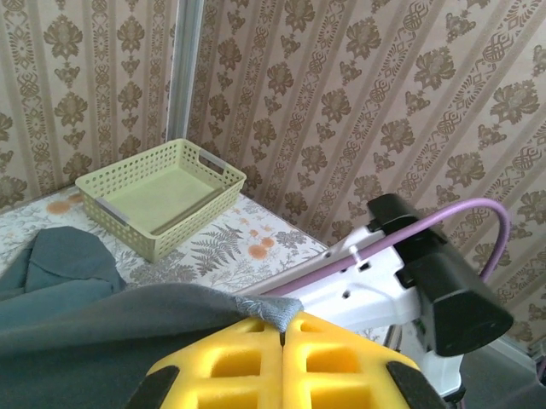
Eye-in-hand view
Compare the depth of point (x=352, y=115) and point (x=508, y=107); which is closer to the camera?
point (x=508, y=107)
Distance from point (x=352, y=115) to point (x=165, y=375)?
0.680 m
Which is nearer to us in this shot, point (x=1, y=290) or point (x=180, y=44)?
point (x=1, y=290)
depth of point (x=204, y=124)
0.898 m
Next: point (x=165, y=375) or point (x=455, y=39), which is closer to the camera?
point (x=165, y=375)
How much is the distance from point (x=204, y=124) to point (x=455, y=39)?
0.608 m
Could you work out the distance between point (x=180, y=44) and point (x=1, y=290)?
0.619 m
